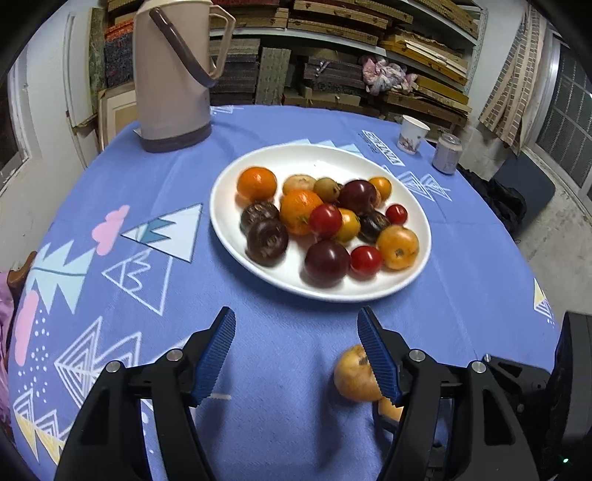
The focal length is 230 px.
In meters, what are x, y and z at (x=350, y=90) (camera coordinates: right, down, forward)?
(0.329, -0.993, 1.115)

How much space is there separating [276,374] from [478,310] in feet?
0.838

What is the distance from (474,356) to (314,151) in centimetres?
35.7

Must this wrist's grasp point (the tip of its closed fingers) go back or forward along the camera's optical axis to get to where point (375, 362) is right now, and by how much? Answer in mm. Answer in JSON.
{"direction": "back", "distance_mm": 44}

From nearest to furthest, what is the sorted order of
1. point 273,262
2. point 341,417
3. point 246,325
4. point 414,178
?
point 341,417 → point 246,325 → point 273,262 → point 414,178

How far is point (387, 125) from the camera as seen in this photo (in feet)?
1.970

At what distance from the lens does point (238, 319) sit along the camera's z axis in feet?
0.605

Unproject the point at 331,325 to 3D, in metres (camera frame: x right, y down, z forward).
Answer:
(0.030, 0.065, 0.192)

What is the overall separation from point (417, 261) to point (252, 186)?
0.191 m

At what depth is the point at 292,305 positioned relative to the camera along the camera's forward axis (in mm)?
200

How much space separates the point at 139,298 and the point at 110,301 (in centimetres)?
3.7

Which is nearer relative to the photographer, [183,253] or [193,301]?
[193,301]

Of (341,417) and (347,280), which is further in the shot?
(347,280)

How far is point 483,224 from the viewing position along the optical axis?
1.121 feet

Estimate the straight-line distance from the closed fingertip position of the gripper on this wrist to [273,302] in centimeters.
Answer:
7.3

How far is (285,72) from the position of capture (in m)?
1.037

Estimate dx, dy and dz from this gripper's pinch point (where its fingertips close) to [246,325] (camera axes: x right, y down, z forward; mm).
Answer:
(-42, 27, 52)

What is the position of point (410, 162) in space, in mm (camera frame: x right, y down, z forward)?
(258, -203, 443)

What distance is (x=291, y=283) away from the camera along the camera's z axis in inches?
7.80

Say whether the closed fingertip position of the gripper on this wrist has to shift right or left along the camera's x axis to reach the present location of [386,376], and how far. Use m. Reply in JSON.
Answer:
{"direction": "right", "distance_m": 0.034}

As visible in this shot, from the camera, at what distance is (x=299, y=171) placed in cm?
32.3

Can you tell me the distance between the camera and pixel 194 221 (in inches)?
9.77

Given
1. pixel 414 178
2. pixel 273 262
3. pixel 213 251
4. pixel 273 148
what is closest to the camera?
pixel 273 262

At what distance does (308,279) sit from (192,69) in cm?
37.0

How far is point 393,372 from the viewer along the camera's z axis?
68 millimetres

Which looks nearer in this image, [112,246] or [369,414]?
[369,414]

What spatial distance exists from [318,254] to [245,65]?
134.2 cm
